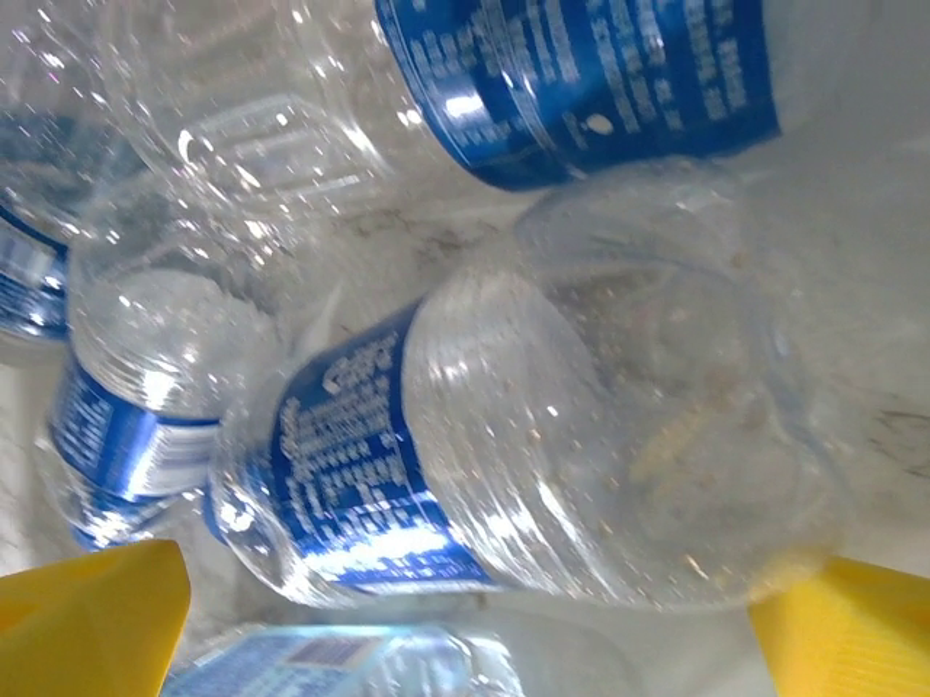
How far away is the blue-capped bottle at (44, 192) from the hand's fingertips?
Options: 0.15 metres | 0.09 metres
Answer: 0.15 metres
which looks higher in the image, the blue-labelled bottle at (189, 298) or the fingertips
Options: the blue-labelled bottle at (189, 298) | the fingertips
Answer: the blue-labelled bottle at (189, 298)
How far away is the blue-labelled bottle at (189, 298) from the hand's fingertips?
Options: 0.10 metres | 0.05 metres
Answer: 0.10 metres
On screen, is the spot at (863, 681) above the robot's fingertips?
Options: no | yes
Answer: no
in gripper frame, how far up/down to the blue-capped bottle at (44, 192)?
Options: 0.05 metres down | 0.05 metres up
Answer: 0.05 metres up
